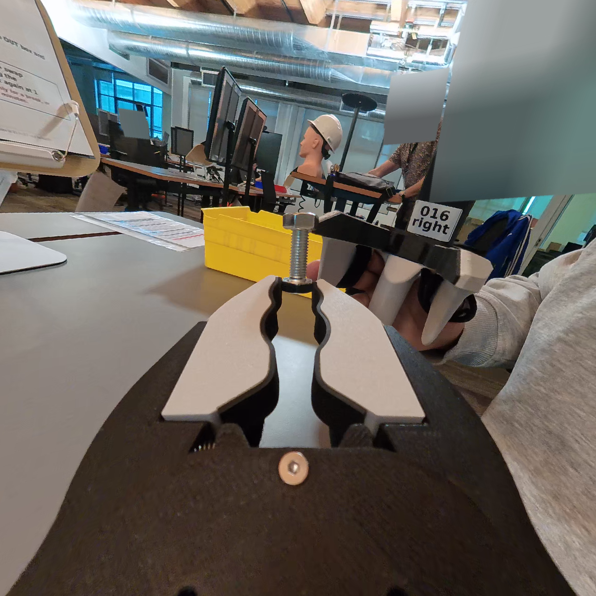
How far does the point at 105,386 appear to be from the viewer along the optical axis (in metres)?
0.20

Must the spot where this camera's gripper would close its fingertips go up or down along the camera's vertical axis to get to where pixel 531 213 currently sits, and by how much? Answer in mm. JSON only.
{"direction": "up", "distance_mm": 1372}

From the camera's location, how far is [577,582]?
12.4 cm

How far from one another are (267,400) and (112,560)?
4.1 centimetres

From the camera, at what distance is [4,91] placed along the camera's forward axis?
26.7 cm

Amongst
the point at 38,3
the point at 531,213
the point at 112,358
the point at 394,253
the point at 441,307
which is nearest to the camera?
the point at 441,307

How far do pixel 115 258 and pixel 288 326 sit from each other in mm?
316

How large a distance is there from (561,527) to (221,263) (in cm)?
46.3

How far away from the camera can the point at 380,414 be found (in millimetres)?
64

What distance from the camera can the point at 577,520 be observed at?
137mm

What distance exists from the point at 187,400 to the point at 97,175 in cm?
288.7

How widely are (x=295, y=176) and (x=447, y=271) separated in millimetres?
1880

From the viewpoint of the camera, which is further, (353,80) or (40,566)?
(353,80)

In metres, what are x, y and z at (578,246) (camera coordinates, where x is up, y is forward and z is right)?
(0.697, 3.411, 3.830)

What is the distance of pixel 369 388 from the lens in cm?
7.0

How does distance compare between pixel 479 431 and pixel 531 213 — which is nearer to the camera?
pixel 479 431

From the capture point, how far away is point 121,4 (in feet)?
13.98

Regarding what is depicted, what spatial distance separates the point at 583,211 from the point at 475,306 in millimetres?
5315

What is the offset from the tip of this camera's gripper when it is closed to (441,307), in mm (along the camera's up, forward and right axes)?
(-15, 3, 86)

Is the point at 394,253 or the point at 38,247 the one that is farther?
the point at 38,247

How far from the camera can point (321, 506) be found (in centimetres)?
4.5

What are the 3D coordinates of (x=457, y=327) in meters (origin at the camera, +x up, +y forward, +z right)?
(-0.028, 0.244, 0.156)

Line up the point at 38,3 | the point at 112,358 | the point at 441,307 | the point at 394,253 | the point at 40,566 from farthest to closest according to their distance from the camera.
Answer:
the point at 38,3 → the point at 112,358 → the point at 394,253 → the point at 441,307 → the point at 40,566

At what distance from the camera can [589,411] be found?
16.3 centimetres

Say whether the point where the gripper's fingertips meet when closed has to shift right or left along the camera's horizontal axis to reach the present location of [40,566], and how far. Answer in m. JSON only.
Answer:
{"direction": "left", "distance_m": 0.041}

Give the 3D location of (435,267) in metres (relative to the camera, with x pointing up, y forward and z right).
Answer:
(0.018, 0.148, 0.081)

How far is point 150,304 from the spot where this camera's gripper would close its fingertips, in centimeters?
25.4
